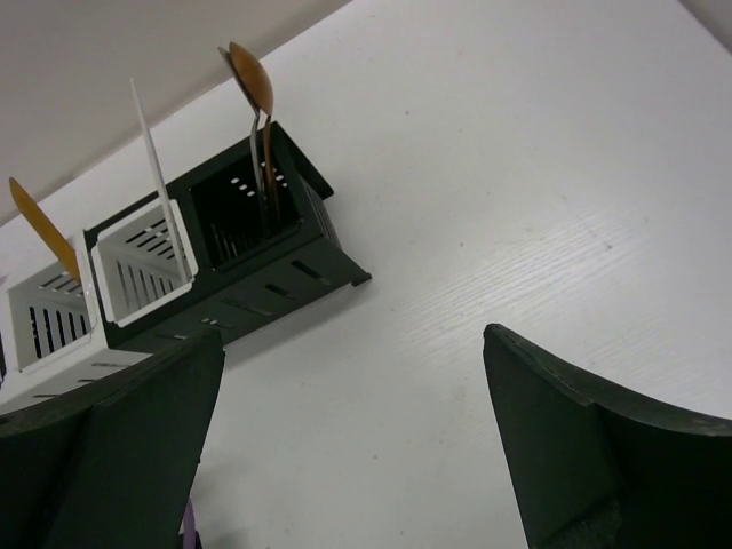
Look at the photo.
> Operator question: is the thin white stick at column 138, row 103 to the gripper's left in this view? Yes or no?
Yes
